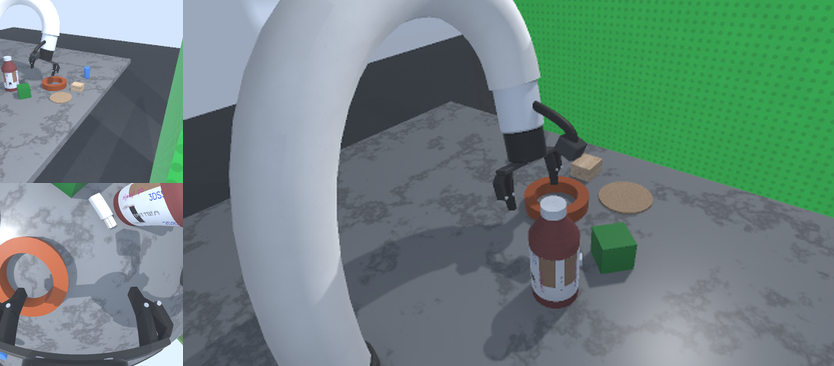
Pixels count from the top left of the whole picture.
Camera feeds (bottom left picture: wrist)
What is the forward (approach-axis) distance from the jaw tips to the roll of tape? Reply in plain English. It's 3.7 centimetres.
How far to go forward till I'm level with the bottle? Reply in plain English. I'd say 0.8 centimetres.
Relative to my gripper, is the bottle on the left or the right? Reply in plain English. Going by the photo, right.
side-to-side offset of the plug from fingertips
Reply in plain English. Estimate: 3.2 centimetres to the right.
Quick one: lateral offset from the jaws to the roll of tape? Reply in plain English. Something like 3.8 centimetres to the left.
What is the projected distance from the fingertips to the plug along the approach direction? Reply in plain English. About 7.2 centimetres along the axis.
